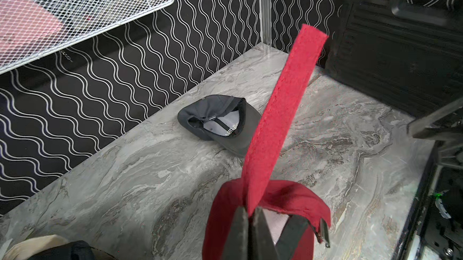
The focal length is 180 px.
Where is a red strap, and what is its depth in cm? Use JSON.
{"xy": [263, 154], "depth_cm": 9.4}
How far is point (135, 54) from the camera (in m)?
0.51
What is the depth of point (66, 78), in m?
0.43
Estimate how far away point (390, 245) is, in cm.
34.4
